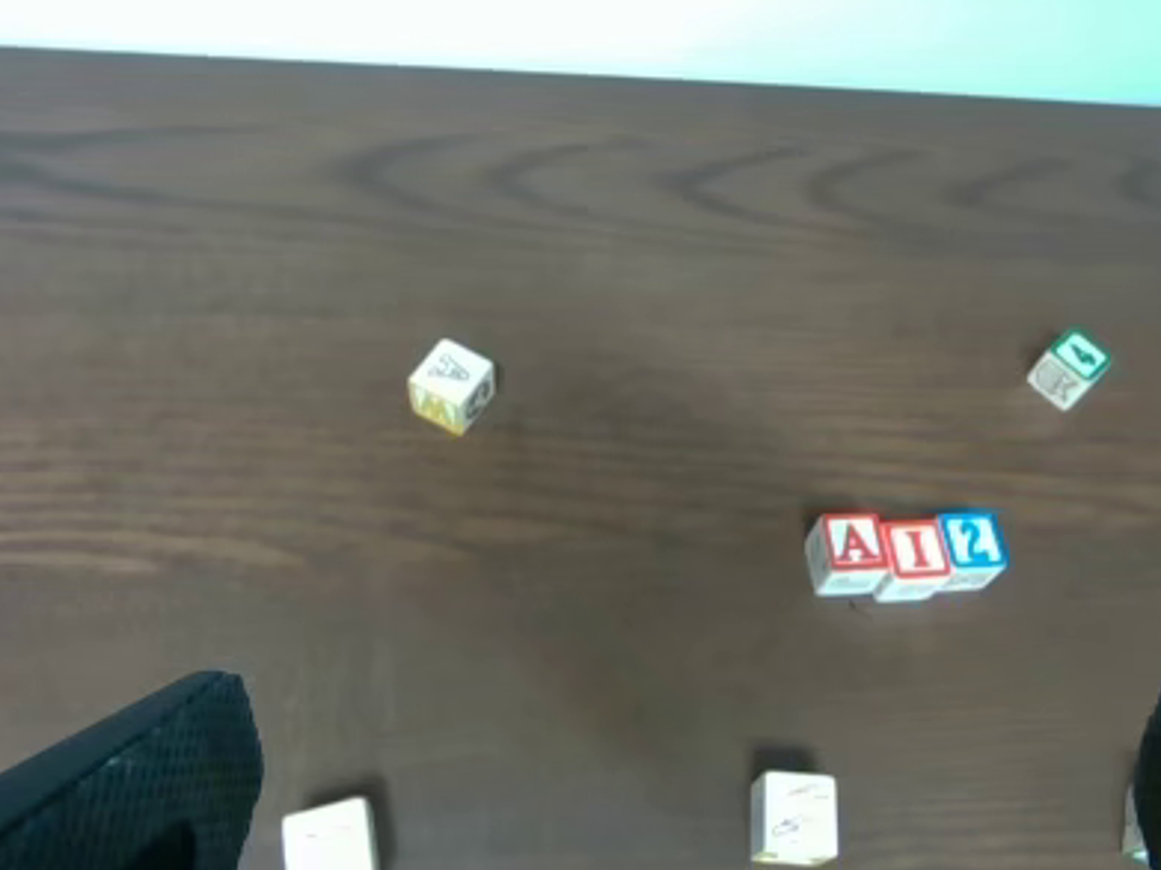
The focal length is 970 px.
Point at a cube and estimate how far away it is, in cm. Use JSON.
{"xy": [455, 378], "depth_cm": 47.0}
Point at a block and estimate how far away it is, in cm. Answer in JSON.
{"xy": [791, 797], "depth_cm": 39.0}
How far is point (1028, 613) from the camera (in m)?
0.487
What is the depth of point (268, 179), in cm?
55.8
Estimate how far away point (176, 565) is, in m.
0.428
